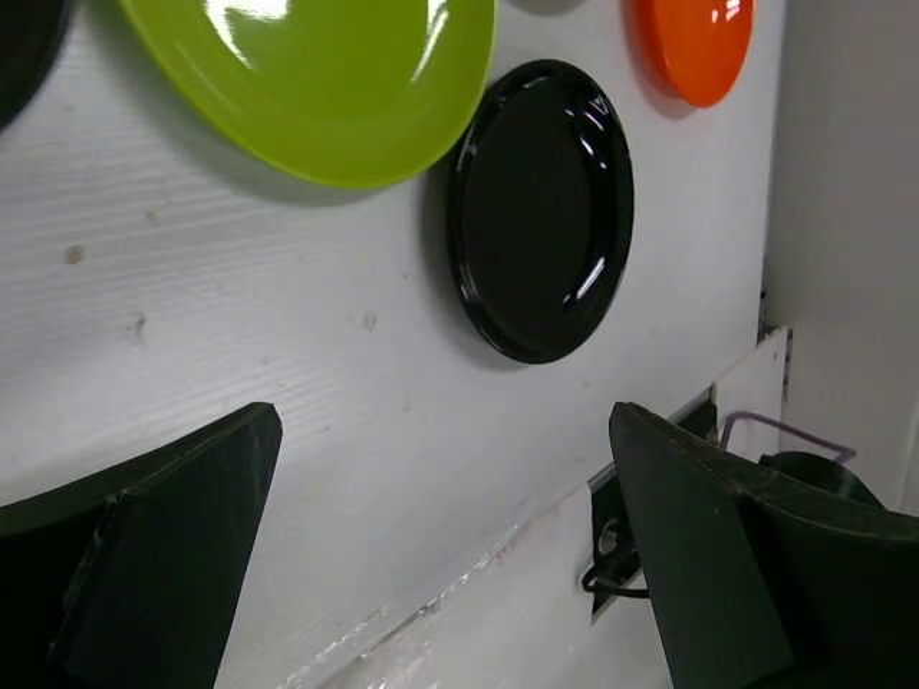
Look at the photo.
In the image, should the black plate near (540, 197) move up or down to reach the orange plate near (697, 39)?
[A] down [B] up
[B] up
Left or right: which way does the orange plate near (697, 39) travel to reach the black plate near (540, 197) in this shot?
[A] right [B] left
[B] left
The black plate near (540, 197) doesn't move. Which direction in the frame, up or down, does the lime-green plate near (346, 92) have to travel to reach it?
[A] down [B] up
[A] down
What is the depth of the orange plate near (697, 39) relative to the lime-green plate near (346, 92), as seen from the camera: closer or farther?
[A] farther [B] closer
[A] farther
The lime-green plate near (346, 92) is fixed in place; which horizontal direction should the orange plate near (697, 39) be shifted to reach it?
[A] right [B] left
[B] left
